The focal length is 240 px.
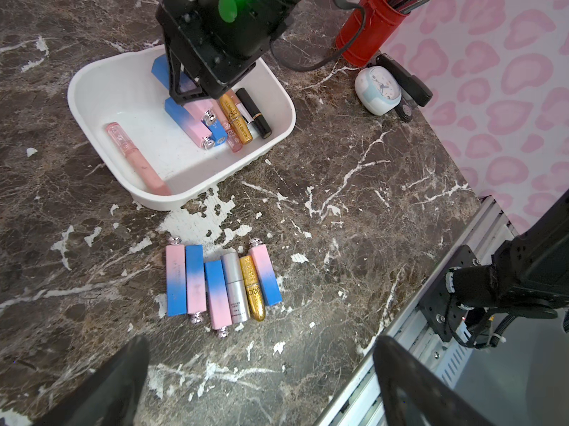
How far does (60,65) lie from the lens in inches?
10.71

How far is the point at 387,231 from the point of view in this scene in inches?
17.56

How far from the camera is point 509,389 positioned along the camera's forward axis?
0.455 m

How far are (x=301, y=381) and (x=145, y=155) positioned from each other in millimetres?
327

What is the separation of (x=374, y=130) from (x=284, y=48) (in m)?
0.239

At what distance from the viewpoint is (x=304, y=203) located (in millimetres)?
381

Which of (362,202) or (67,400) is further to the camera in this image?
(362,202)

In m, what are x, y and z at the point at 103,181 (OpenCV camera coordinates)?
(-0.211, -0.035, 0.258)

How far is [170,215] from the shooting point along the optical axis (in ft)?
0.926

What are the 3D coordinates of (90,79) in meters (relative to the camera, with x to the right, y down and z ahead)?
(-0.202, -0.131, 0.229)

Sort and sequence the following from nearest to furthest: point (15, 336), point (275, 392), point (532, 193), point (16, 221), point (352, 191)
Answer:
point (15, 336), point (16, 221), point (275, 392), point (352, 191), point (532, 193)

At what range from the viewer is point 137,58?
25.3 cm

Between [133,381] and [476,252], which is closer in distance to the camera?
[133,381]

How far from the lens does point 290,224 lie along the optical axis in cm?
35.7

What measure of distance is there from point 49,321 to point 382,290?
42.2 centimetres

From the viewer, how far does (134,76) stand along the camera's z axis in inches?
10.48

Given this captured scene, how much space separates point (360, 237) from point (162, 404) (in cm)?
33.9

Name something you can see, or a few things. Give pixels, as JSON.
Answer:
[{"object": "blue-to-pink square lipstick", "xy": [160, 70]}]
